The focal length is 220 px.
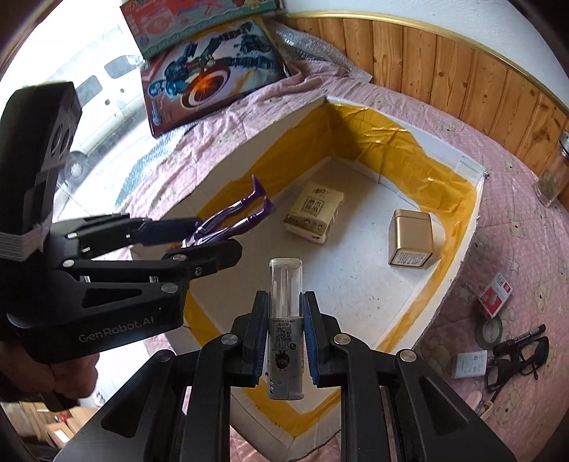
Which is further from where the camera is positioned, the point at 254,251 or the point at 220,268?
the point at 254,251

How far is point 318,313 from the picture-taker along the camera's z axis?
0.10 meters

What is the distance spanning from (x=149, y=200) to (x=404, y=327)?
1.590 feet

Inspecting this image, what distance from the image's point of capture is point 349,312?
0.745ft

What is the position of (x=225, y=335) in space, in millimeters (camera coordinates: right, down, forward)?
(-24, 38, 80)

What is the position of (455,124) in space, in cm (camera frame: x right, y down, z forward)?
(40.3, -27.3, 34.2)

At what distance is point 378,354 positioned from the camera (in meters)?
0.07

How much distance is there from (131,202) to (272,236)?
1.216 feet

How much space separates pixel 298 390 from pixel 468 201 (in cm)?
24.7

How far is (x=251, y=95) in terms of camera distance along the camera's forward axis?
1.630 ft

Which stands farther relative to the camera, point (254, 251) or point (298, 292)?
point (254, 251)

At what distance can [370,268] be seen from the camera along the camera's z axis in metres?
0.25

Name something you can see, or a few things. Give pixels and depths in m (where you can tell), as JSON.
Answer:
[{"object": "glass jar", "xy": [553, 173]}, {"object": "gold tin", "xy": [412, 243], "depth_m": 0.203}, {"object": "clear plastic tube", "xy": [285, 320]}, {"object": "tape roll", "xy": [490, 332]}, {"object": "white card", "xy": [469, 364]}, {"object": "tissue pack", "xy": [315, 212], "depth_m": 0.266}]

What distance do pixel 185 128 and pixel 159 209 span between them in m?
0.27

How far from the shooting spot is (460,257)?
0.373 feet

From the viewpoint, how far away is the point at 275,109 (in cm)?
45.9

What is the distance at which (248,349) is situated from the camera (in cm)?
7.4

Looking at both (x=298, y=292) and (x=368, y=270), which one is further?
(x=368, y=270)
